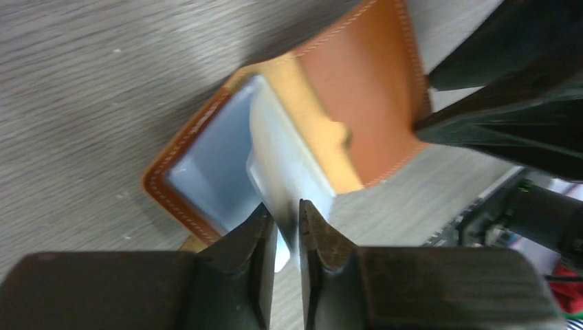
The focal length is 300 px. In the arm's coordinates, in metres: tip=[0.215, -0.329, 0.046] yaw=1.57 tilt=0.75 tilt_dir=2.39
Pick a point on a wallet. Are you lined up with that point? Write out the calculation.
Wallet: pixel (345, 82)
Going straight down, the gripper lands at: (260, 182)
Error right in the image ~ 0.035 m
Error up in the image ~ 0.057 m
Image right, in the arm's axes = (cos(yaw), sin(yaw)) = (cos(1.57), sin(1.57)) = (0.001, 1.000)
Image up, in the arm's axes = (-sin(yaw), cos(yaw)) = (-1.000, 0.001)
Move = error right * image right + error up * image up = 0.035 * (0.001, 1.000) + 0.057 * (-1.000, 0.001) = (-0.057, 0.035) m
Goal = tip + move = (0.215, -0.329) + (-0.057, 0.035) = (0.158, -0.294) m
Distance to move = sqrt((-0.057)**2 + 0.035**2) = 0.067 m
Lined up (within 0.02 m)? 0.067 >= 0.02, so no
